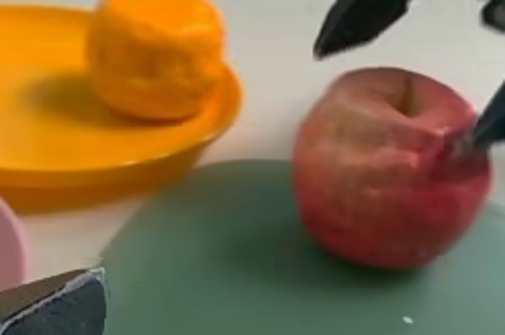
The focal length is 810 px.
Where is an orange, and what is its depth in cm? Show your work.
Position in the image: (156, 41)
Edges: (86, 55), (221, 55)
Span in pixels = 221 - 86 = 135 px
Actual span ≈ 6.4 cm
Depth = focal length · actual span / span in pixels = 810 · 6.4 / 135 = 38.4 cm
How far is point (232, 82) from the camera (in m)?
0.402
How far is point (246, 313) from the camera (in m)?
0.281
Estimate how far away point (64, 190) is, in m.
0.337
